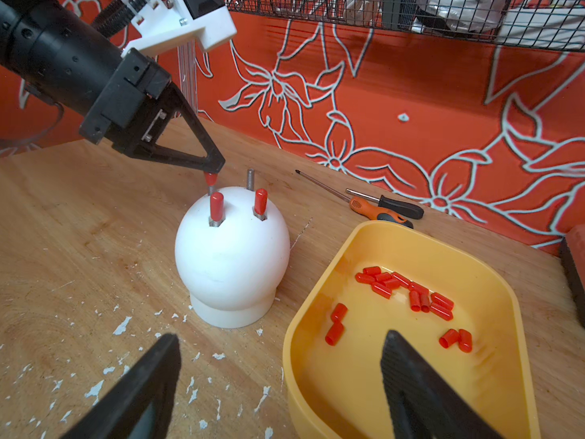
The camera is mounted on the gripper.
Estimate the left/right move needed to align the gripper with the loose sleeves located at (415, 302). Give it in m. 0.16 to the right
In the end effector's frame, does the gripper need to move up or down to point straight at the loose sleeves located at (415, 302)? down
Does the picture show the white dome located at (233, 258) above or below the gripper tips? above
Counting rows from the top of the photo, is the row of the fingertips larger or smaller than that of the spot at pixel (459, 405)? smaller
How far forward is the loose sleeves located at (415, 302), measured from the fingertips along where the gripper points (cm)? 17
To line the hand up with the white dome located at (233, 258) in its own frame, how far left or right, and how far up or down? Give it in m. 0.04 to the left; 0.07 down
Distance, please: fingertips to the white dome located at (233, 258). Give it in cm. 15
